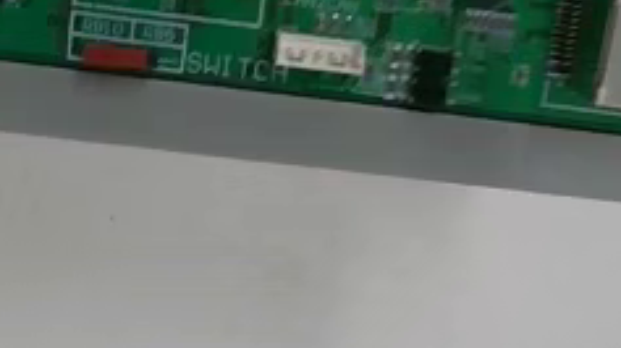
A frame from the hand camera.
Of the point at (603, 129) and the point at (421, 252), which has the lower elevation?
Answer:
point at (421, 252)
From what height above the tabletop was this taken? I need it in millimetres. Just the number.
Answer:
263
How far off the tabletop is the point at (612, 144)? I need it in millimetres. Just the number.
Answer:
119
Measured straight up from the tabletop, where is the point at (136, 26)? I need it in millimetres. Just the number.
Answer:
118
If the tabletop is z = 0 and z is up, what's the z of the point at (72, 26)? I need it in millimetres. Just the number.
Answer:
118
